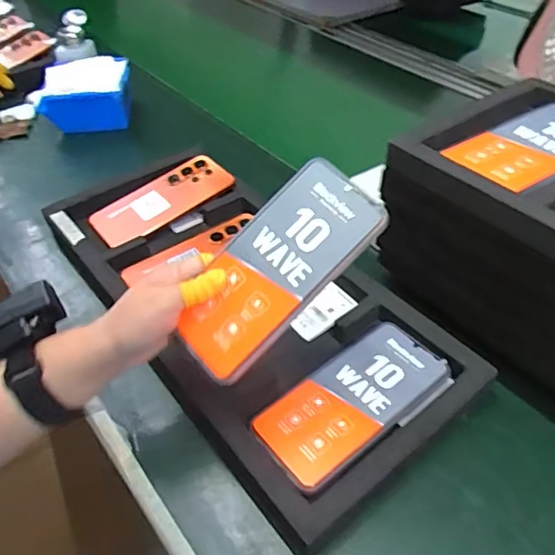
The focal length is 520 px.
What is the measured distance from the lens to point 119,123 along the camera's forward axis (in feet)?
2.641

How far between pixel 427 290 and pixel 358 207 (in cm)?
18.7

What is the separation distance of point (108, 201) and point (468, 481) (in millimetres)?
500

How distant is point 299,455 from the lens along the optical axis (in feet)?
1.334

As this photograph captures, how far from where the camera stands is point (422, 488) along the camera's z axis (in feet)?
1.327

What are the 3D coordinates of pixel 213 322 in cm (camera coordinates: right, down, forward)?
(-4.8, 3.4, 38.9)

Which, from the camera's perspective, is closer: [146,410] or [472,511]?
[472,511]

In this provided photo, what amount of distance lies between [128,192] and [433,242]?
14.94 inches

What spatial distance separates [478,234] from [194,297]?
0.745ft

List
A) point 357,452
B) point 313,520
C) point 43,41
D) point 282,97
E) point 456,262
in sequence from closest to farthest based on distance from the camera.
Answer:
point 313,520 → point 357,452 → point 456,262 → point 43,41 → point 282,97

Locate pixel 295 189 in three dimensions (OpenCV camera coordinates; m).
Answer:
(0.014, -0.066, 0.393)

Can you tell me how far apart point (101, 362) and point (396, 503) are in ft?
0.807

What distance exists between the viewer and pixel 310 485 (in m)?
0.390

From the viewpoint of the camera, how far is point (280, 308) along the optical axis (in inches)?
14.78

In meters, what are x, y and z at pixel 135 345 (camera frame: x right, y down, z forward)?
(-0.104, 0.050, 0.381)

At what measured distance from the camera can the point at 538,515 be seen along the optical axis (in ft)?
1.284

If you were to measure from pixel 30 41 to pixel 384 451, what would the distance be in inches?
37.14

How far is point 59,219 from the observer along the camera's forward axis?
0.606 m

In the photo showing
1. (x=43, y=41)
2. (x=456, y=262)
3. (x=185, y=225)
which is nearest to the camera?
(x=456, y=262)

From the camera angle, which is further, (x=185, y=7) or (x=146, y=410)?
(x=185, y=7)

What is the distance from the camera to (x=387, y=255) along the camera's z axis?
54.0cm

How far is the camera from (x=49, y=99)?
0.757 meters

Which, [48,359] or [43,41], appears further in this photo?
[43,41]
